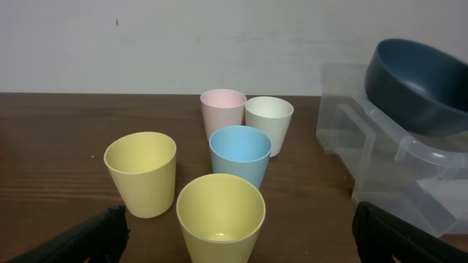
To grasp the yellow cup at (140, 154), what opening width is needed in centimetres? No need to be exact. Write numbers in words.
seven centimetres

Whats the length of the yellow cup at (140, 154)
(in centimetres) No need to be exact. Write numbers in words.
ten centimetres

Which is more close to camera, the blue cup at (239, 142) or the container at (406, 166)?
the container

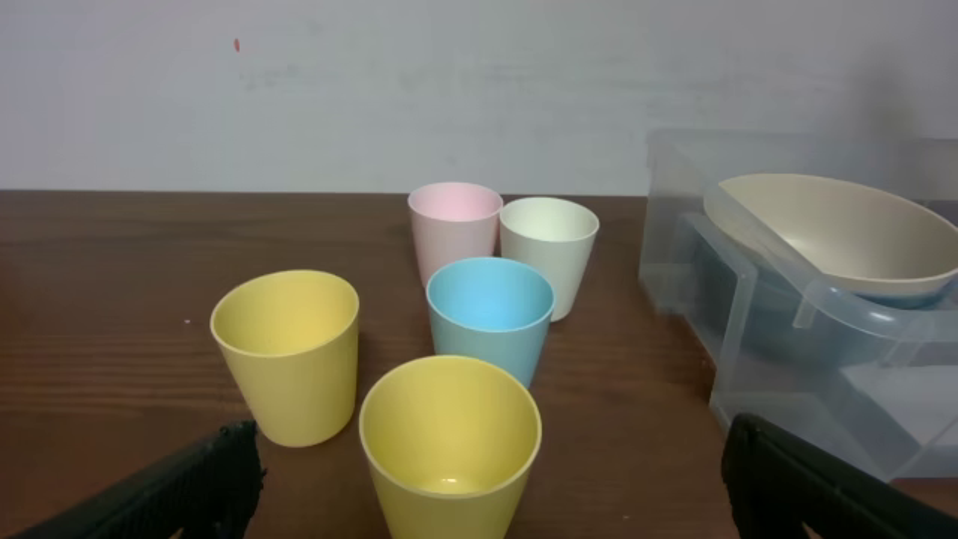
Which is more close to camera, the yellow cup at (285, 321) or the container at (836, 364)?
the container

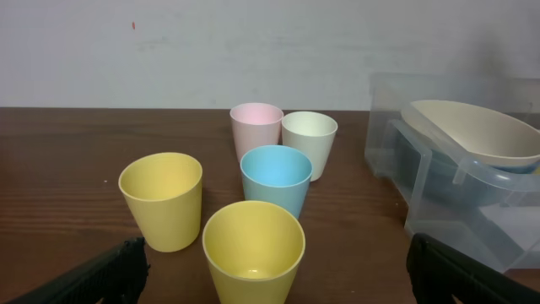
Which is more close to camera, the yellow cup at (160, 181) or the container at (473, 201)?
the container

